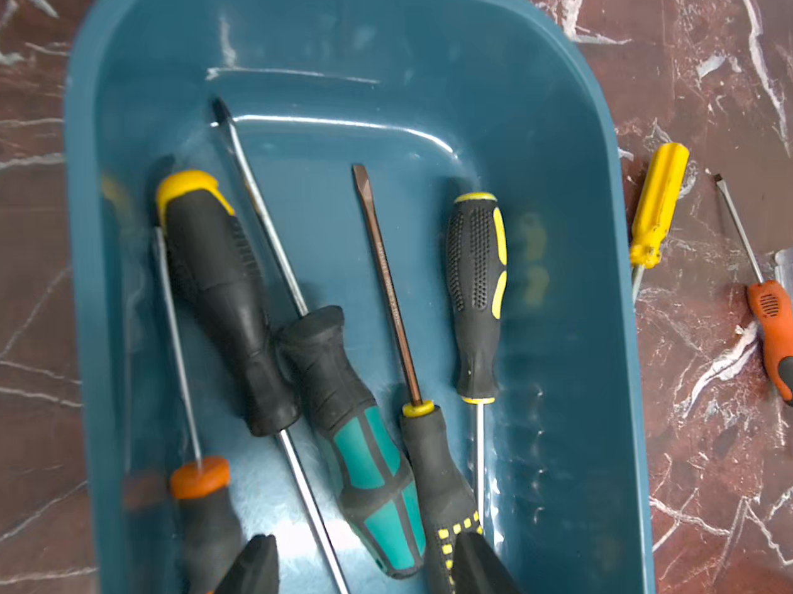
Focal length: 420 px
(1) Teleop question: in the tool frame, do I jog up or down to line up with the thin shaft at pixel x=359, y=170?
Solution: up
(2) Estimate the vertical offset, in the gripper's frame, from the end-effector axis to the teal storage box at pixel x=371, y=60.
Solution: up by 9.5 cm
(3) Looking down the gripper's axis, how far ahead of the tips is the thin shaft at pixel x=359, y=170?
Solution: 12.0 cm
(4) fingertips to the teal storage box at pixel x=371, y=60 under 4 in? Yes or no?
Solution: no
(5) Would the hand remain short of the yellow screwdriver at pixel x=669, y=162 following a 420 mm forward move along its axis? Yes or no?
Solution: no
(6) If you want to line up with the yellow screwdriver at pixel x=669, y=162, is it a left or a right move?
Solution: right
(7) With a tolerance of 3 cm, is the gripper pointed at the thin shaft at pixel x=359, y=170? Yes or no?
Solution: no
